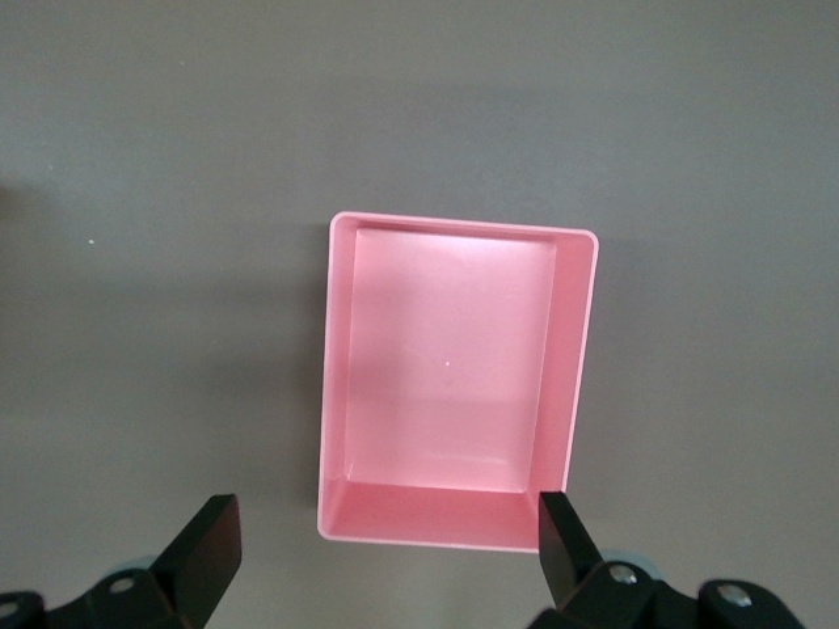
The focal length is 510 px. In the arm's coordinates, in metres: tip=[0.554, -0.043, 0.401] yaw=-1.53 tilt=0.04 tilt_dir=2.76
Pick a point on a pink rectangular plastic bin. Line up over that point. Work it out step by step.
Pink rectangular plastic bin: pixel (459, 317)
Going straight down, the gripper lands at: (415, 314)
Gap right in the image ≈ 0.048 m
Gap up in the image ≈ -0.005 m
Image right, in the arm's axes = (cos(yaw), sin(yaw)) = (cos(-1.53), sin(-1.53)) = (0.041, -0.999)
Image up, in the arm's axes = (-sin(yaw), cos(yaw)) = (0.999, 0.041)
Move = gap right × image right + gap up × image up = 0.048 × (0.041, -0.999) + (-0.005) × (0.999, 0.041) = (-0.003, -0.048) m
Goal = tip + move = (0.554, -0.043) + (-0.003, -0.048) = (0.551, -0.091) m
Length of the move = √((-0.003)² + (-0.048)²) = 0.048 m
Lined up before the move (within 0.02 m)? 0.048 ≥ 0.02, so no
